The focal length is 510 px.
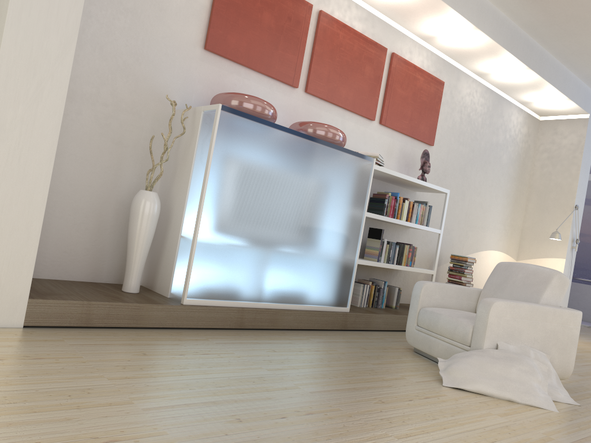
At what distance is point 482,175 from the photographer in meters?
7.06

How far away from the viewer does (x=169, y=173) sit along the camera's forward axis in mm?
3903

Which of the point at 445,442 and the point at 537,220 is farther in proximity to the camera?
the point at 537,220

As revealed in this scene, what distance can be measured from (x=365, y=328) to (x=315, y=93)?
2262mm

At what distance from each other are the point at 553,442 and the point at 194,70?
11.4 feet

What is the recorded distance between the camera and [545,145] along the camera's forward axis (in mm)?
7889

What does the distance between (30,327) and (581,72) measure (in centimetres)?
719

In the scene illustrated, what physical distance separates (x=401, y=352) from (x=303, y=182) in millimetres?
1544

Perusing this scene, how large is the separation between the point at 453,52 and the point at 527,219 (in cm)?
318

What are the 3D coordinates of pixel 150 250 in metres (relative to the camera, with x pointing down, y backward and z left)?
(0.22, -3.95, 1.12)

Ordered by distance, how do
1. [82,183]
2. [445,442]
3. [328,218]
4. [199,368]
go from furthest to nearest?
1. [328,218]
2. [82,183]
3. [199,368]
4. [445,442]

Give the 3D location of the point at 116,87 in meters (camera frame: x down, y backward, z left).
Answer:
(-0.97, -3.71, 1.30)

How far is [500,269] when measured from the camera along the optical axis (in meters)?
4.27

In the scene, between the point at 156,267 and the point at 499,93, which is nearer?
the point at 156,267

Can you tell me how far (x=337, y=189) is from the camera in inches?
170

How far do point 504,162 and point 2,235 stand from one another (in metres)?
6.63

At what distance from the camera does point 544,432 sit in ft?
8.50

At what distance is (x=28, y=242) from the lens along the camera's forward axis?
2.79 metres

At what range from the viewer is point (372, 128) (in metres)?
5.53

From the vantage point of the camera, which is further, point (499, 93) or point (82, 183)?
point (499, 93)

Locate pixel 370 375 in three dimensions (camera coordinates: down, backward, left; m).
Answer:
(0.94, -3.11, -0.45)

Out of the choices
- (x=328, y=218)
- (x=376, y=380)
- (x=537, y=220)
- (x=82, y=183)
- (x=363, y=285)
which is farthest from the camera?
(x=537, y=220)

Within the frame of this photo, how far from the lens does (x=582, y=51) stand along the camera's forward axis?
20.6ft
